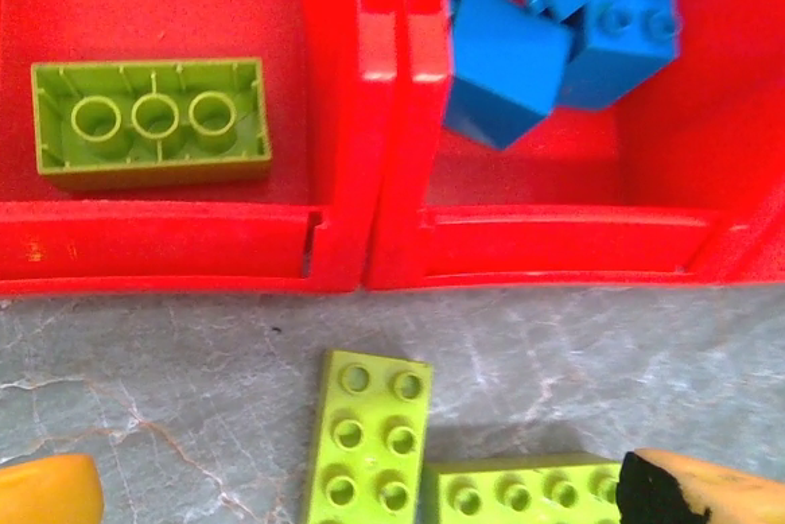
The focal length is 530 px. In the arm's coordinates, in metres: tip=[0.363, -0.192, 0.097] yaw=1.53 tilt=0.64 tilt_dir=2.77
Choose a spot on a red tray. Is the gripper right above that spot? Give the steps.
Red tray: pixel (127, 248)
Where the gripper would land: (298, 427)
Error right in the image ≈ -0.048 m
Error up in the image ≈ 0.049 m
Image right, in the arm's axes = (cos(yaw), sin(yaw)) = (cos(1.53), sin(1.53)) = (0.041, 0.999)
Image up, in the arm's axes = (-sin(yaw), cos(yaw)) = (-0.999, 0.041)
Move = error right × image right + error up × image up = -0.048 × (0.041, 0.999) + 0.049 × (-0.999, 0.041) = (-0.051, -0.046) m
Target = tip + move = (0.363, -0.192) + (-0.051, -0.046) = (0.312, -0.238) m
Distance to move = √((-0.051)² + (-0.046)²) = 0.069 m
Lined up (within 0.02 m)? 0.069 ≥ 0.02, so no
